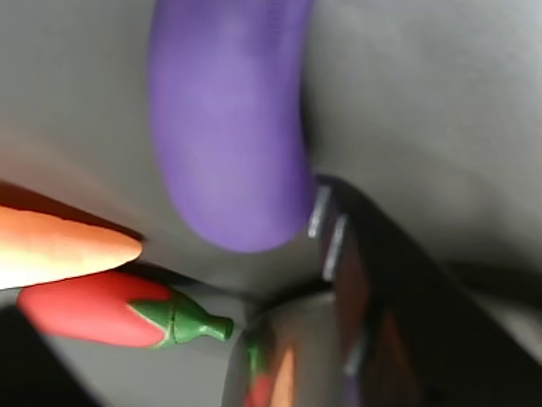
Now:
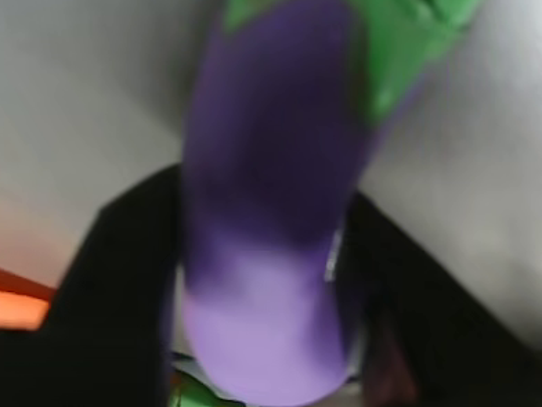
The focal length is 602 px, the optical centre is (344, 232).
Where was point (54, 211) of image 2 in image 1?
[66, 124]
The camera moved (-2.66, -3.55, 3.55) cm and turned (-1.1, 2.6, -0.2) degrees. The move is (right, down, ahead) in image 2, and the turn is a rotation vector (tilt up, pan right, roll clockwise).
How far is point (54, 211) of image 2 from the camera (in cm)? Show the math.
In image 1: (66, 124)
Lens distortion: too large to triangulate
Depth ≈ 14.6 cm
